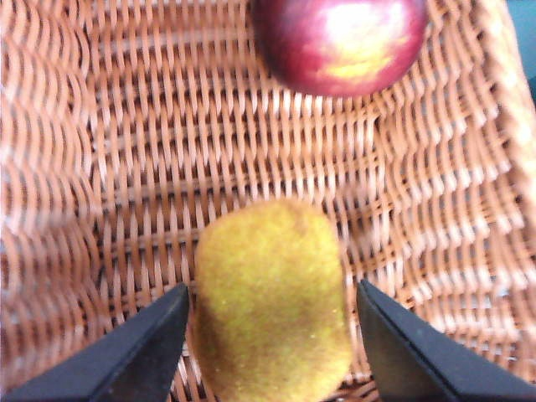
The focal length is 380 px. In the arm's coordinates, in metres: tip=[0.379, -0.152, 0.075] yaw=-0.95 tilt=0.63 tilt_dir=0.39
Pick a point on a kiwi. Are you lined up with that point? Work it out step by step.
Kiwi: pixel (272, 301)
Going straight down, the gripper lands at: (277, 292)
Gap right in the image ≈ -0.003 m
Gap up in the image ≈ -0.003 m
Image right, in the arm's axes = (cos(yaw), sin(yaw)) = (cos(-0.95), sin(-0.95)) = (0.582, -0.813)
Image up, in the arm's axes = (-sin(yaw), cos(yaw)) = (0.813, 0.582)
Move = gap right × image right + gap up × image up = -0.003 × (0.582, -0.813) + (-0.003) × (0.813, 0.582) = (-0.004, 0.001) m
New position = tip + move = (0.379, -0.152) + (-0.004, 0.001) = (0.375, -0.151) m
Distance to move = √((-0.004)² + 0.001²) = 0.004 m
Lined up (within 0.02 m)? 0.004 < 0.02, so yes
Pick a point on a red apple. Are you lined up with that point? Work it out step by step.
Red apple: pixel (340, 41)
Going straight down, the gripper lands at: (277, 292)
Gap right in the image ≈ 0.020 m
Gap up in the image ≈ 0.084 m
Image right, in the arm's axes = (cos(yaw), sin(yaw)) = (cos(-0.95), sin(-0.95)) = (0.582, -0.813)
Image up, in the arm's axes = (-sin(yaw), cos(yaw)) = (0.813, 0.582)
Move = gap right × image right + gap up × image up = 0.020 × (0.582, -0.813) + 0.084 × (0.813, 0.582) = (0.080, 0.033) m
New position = tip + move = (0.379, -0.152) + (0.080, 0.033) = (0.459, -0.119) m
Distance to move = √(0.080² + 0.033²) = 0.087 m
Lined up (within 0.02 m)? 0.087 ≥ 0.02, so no
